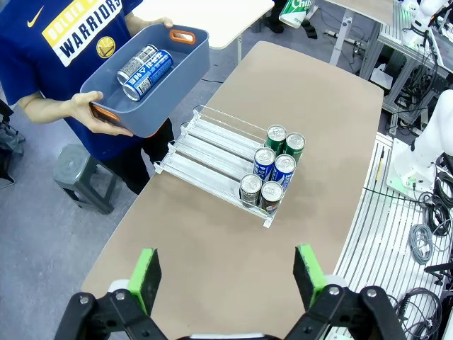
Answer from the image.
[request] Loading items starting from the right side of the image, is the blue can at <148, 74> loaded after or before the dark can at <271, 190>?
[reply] after
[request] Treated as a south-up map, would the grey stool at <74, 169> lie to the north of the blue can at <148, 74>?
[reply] yes
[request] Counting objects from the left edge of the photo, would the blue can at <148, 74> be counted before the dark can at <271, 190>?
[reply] yes
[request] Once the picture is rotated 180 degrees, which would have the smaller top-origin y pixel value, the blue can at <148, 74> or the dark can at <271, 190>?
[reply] the dark can
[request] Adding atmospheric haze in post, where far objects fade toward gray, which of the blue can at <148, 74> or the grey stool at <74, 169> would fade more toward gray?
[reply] the grey stool
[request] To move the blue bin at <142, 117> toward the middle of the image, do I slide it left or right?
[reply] right
